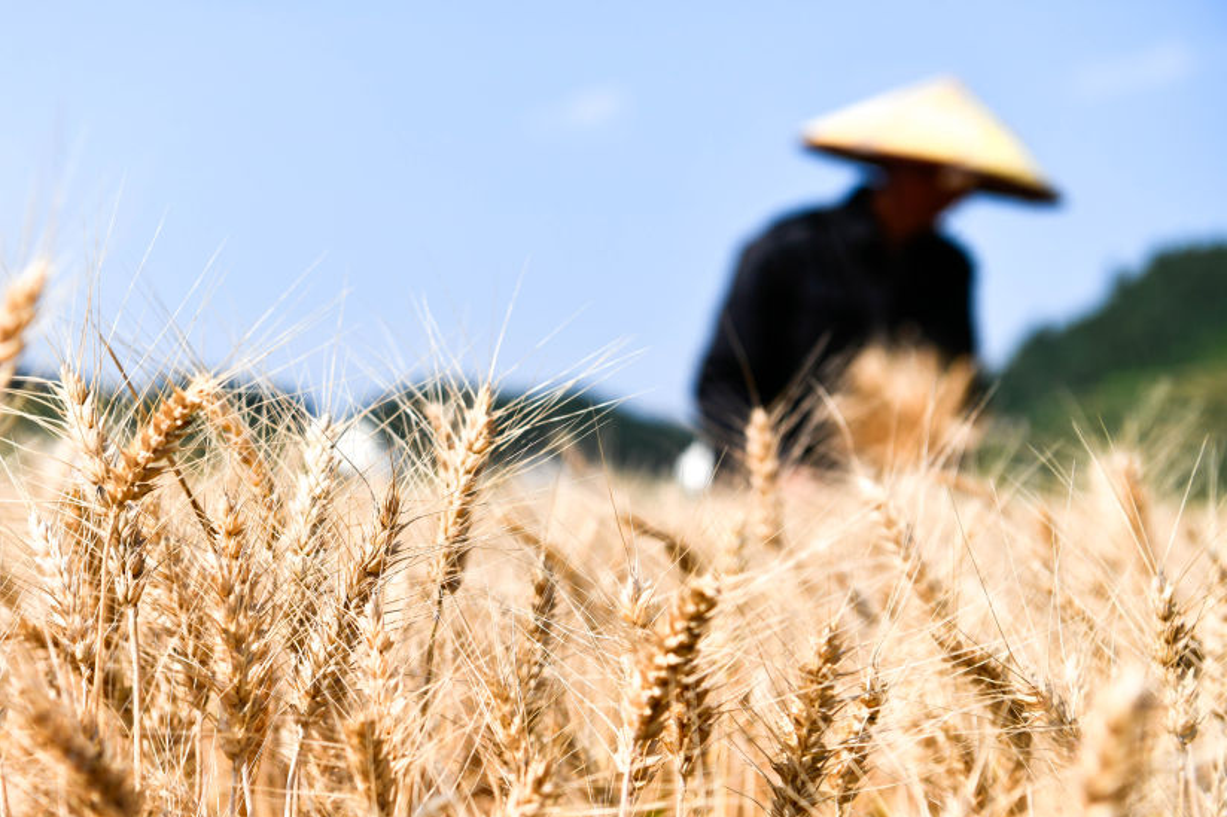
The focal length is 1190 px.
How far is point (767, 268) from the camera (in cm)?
168.0
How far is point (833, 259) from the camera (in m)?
1.73
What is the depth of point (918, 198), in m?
1.85
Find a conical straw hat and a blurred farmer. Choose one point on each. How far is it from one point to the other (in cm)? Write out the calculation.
Conical straw hat: pixel (934, 137), depth ≈ 186.2 cm
Blurred farmer: pixel (862, 255), depth ≈ 176.4 cm
Gap in the image plane ≈ 25.0 cm
Depth gap = 186.2 - 176.4 = 9.8 cm
Distance = √(gap in the image plane² + depth gap²) = √(25.0² + 9.8²) = 26.9 cm
